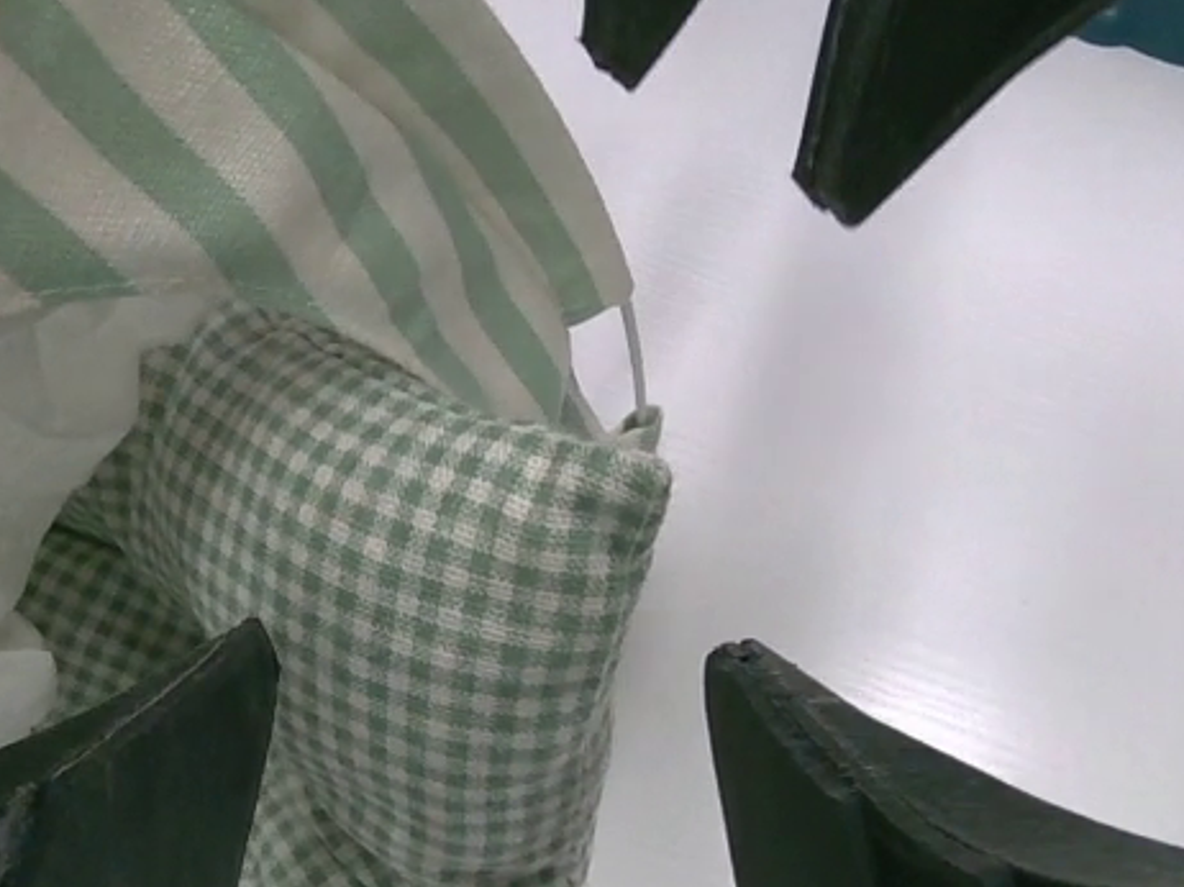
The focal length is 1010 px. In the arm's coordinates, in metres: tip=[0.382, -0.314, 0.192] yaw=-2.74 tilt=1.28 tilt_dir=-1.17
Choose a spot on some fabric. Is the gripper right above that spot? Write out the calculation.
Fabric: at (260, 106)
Spot straight below the gripper: (504, 821)
Offset right in the image ≈ -0.029 m
Offset up in the image ≈ 0.070 m
Image right, in the arm's axes = (cos(yaw), sin(yaw)) = (cos(-2.74), sin(-2.74)) = (-0.920, -0.391)
Image up, in the arm's axes = (-sin(yaw), cos(yaw)) = (0.391, -0.920)
Move = offset right × image right + offset up × image up = -0.029 × (-0.920, -0.391) + 0.070 × (0.391, -0.920) = (0.054, -0.053) m
Target = tip + move = (0.382, -0.314) + (0.054, -0.053) = (0.436, -0.367) m
Length of the move = √(0.054² + (-0.053)²) = 0.076 m
Lined up (within 0.02 m)? 0.076 ≥ 0.02, so no
